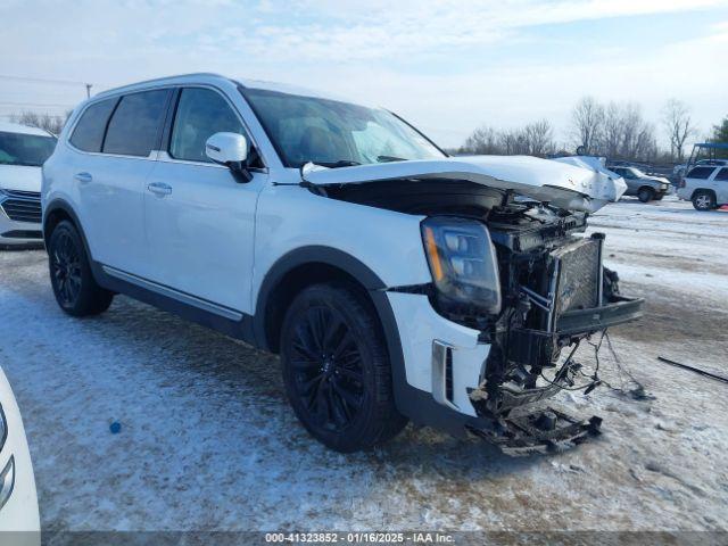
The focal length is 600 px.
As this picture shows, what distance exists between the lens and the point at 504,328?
267 centimetres

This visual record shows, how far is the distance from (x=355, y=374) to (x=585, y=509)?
47.6 inches

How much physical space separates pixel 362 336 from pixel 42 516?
5.15ft

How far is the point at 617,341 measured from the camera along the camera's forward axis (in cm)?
529

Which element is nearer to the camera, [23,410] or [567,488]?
[567,488]

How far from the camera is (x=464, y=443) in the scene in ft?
10.8

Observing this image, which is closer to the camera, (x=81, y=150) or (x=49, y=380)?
(x=49, y=380)

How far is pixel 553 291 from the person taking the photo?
277cm

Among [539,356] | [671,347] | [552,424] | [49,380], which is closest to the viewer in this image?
[539,356]

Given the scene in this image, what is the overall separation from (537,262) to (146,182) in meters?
2.77

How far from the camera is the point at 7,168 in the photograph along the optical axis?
9.22 meters

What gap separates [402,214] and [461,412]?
3.05 feet

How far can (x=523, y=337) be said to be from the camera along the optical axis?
2662mm

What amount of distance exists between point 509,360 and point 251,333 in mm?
1532

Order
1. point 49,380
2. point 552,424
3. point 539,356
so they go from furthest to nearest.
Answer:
point 49,380 > point 552,424 > point 539,356

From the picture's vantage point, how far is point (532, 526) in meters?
2.56

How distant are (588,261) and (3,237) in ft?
28.1

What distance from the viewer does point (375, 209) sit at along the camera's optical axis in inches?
113

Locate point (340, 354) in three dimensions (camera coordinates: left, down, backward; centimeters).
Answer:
(12, 41, -301)

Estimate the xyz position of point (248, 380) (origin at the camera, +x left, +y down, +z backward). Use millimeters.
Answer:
(784, 730, -4043)

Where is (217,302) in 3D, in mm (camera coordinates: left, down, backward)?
(909, 180, -3699)

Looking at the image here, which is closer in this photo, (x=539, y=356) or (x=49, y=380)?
(x=539, y=356)

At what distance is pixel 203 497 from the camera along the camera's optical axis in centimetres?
269
